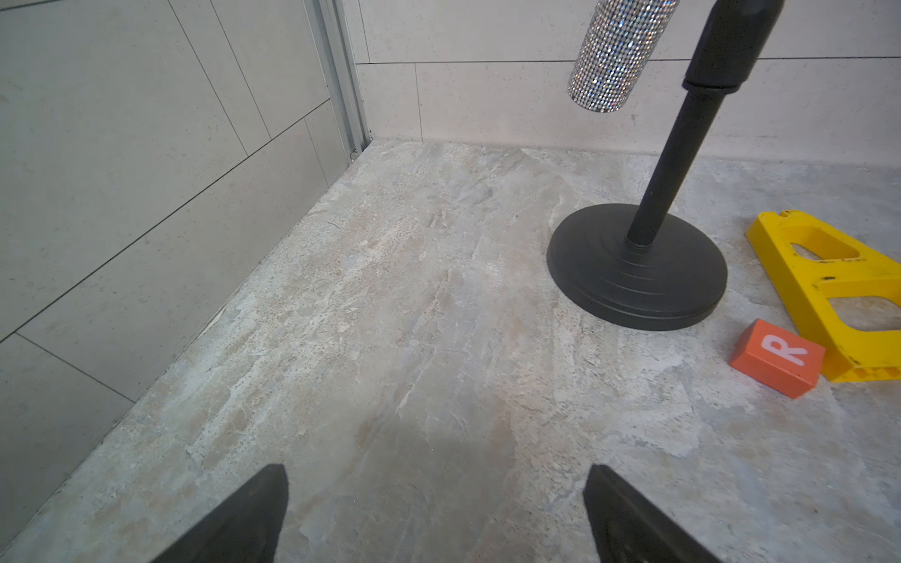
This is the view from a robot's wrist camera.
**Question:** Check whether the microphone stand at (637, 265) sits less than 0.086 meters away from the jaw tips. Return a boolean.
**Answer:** False

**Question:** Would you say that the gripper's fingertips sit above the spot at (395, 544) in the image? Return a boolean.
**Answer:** True

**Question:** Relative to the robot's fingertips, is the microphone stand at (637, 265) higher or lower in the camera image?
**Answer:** Higher

